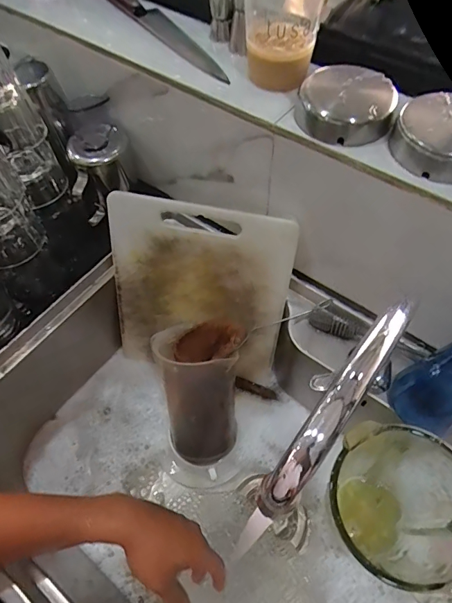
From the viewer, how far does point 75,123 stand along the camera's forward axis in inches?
24.15

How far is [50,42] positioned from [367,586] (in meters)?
1.003

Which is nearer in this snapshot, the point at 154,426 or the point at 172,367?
the point at 172,367

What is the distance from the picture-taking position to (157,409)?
0.664 m

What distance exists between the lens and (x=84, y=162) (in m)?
0.584

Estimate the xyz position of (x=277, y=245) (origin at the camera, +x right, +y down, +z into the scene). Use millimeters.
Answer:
(67, -73, 535)

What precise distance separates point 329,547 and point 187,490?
0.209 m

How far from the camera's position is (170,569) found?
0.410 meters

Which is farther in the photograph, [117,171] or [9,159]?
[117,171]

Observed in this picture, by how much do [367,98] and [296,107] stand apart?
0.076m

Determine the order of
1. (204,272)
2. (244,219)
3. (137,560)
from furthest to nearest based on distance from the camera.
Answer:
(204,272)
(244,219)
(137,560)

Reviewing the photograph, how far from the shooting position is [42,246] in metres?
0.532

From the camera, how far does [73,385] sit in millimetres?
718

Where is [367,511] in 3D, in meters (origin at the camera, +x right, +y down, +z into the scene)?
(0.197, 0.293, 0.578)

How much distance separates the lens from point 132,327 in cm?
66.4

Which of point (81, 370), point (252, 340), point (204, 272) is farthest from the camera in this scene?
point (81, 370)

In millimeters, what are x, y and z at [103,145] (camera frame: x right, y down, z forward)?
(-178, -227, 601)

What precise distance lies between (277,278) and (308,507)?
0.328 metres

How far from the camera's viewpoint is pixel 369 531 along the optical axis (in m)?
0.570

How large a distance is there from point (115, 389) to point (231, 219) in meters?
0.354

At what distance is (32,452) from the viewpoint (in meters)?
0.626

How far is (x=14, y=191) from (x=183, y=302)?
26.4cm

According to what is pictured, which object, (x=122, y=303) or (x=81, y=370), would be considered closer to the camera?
(x=122, y=303)
